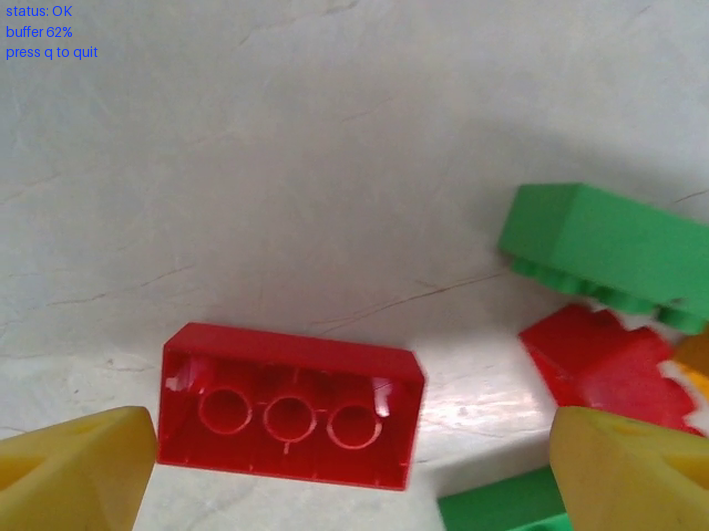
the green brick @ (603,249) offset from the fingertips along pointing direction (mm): 17
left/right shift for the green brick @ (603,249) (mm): 54 to the right
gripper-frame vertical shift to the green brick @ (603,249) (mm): 35 up
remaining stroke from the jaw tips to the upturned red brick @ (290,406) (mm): 16
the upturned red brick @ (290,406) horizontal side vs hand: left
